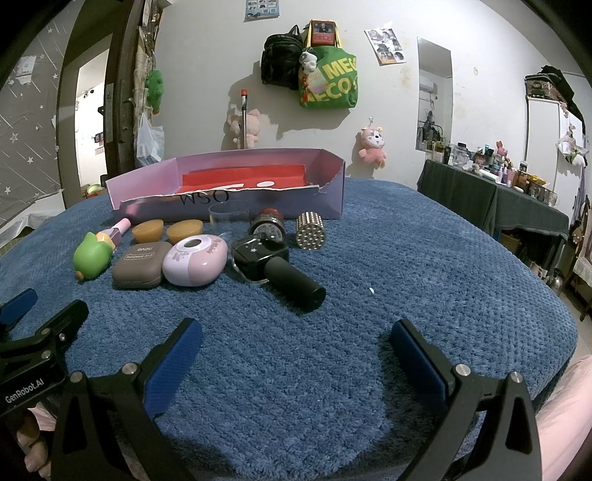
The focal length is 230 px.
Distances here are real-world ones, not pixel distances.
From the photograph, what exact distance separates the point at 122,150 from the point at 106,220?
0.582 meters

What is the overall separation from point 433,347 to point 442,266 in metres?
0.120

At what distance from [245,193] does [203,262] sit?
0.379ft

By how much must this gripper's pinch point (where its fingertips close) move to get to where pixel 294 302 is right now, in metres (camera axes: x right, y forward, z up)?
(-0.002, 0.006, 0.009)

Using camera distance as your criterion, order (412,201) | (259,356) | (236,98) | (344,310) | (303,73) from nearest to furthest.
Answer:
(259,356), (344,310), (412,201), (303,73), (236,98)

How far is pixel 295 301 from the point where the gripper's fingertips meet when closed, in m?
0.011

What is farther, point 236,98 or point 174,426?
point 236,98

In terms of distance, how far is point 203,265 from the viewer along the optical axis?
0.137 metres

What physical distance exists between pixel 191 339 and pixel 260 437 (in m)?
0.054

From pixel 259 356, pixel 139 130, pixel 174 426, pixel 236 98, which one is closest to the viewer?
pixel 174 426

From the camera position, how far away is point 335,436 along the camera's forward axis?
0.066 m

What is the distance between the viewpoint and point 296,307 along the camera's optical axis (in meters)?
0.132

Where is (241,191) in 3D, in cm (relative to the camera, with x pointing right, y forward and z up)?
(-5.8, 22.7, 6.8)

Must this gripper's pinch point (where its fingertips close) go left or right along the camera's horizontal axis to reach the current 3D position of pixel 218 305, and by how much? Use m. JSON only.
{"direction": "left", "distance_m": 0.049}

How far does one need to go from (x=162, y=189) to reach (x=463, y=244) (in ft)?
1.619

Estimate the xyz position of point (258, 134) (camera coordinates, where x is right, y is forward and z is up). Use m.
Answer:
(-0.227, 1.197, 0.726)

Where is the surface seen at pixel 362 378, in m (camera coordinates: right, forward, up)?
(0.030, 0.089, -0.055)

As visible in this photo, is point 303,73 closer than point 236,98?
Yes

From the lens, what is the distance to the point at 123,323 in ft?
0.356

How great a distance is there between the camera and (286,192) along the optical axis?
0.230m

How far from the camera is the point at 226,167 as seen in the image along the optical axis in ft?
1.387

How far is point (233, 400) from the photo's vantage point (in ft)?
0.258

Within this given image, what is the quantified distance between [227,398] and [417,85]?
5.569 feet

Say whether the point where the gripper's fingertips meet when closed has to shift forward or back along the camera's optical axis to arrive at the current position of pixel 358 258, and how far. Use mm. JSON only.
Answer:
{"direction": "forward", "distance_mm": 51}

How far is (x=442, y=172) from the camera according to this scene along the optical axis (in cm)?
108.2

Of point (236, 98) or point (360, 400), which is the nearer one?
point (360, 400)

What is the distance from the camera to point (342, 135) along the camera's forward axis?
120.7 cm
